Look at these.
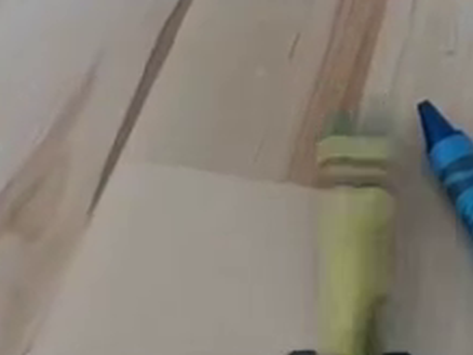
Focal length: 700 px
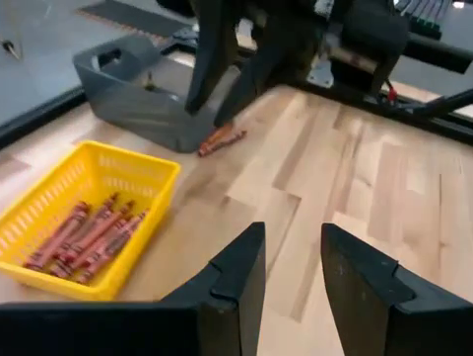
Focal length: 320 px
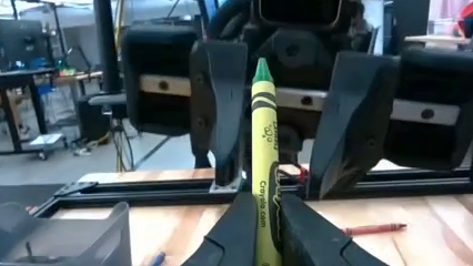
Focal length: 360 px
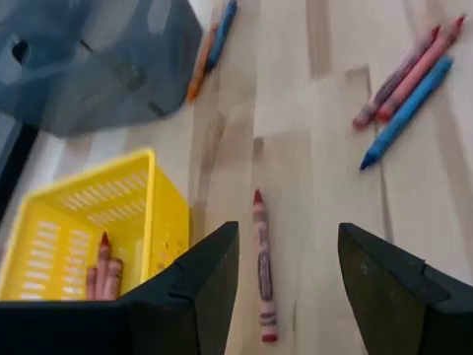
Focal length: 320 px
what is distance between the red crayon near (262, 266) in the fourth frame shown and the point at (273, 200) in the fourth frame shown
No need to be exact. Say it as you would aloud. forty-four millimetres
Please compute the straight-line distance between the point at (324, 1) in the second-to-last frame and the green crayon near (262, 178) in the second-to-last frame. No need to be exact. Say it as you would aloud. one hundred twenty-one millimetres
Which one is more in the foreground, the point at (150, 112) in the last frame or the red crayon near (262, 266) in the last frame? the red crayon near (262, 266) in the last frame
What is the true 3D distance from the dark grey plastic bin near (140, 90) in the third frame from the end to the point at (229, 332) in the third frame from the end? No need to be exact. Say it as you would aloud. three hundred ninety-five millimetres
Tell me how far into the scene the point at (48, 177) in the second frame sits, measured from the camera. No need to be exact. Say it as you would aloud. three hundred eighteen millimetres
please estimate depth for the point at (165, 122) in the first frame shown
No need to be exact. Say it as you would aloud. one hundred thirty-six millimetres
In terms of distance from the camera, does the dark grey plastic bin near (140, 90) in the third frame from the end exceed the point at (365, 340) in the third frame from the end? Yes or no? yes
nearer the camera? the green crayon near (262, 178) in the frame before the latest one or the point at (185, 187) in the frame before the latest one the green crayon near (262, 178) in the frame before the latest one
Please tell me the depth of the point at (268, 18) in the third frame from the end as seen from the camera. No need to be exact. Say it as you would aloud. two hundred nine millimetres
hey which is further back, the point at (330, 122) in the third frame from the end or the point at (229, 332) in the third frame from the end the point at (330, 122) in the third frame from the end
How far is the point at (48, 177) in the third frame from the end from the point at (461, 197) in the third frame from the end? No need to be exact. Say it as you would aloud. five hundred eighteen millimetres
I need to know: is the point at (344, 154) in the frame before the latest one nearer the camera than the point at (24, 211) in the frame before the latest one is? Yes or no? yes
